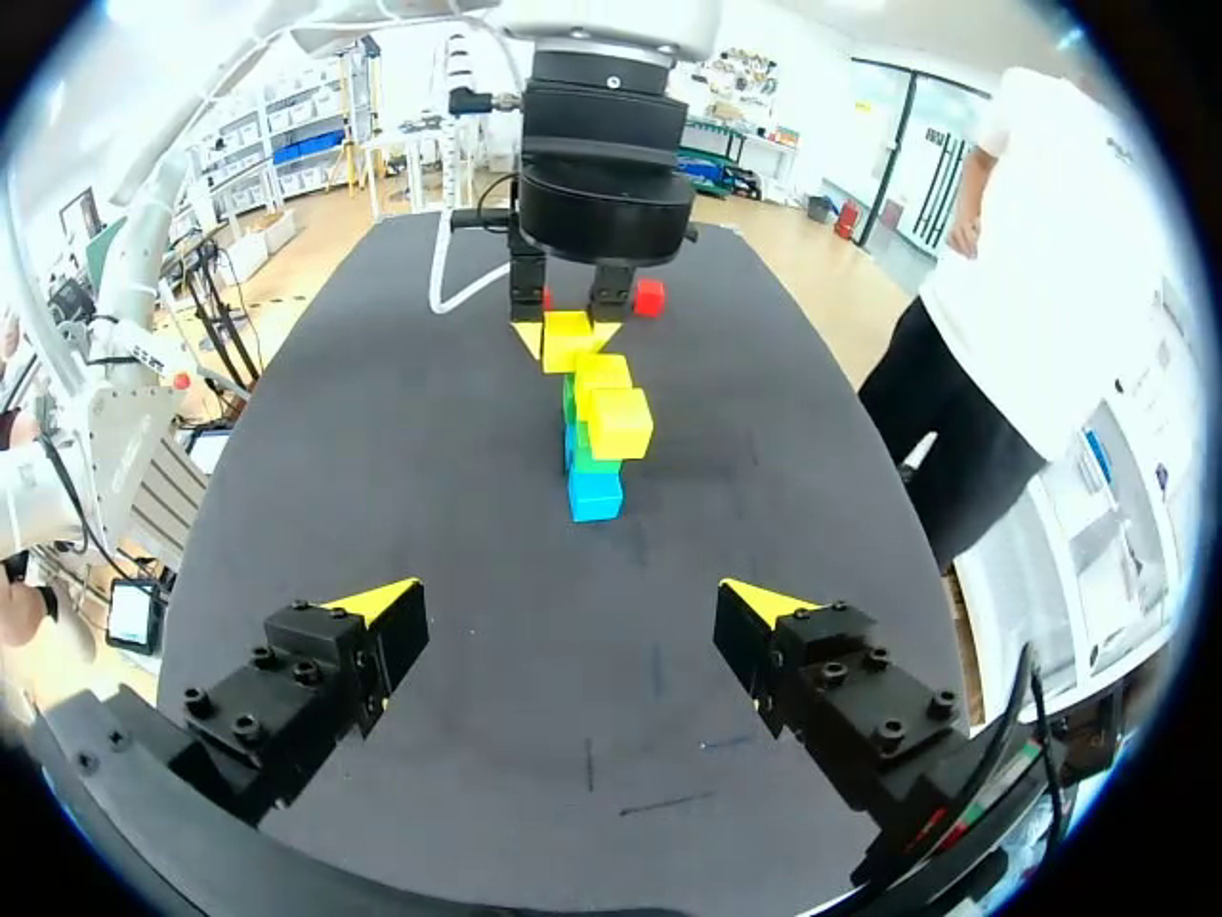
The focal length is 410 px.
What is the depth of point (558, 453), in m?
0.308
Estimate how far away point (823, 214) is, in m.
3.272
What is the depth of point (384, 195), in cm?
271.7
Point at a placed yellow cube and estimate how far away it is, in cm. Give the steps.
Location: (566, 329)
Edges: (543, 341), (598, 341)
Apparent size = 598 - 543 = 55 px
Physical size ~ 3.6 cm
Distance = focal length * physical size / apparent size = 410 * 3.6 / 55 = 26.8 cm
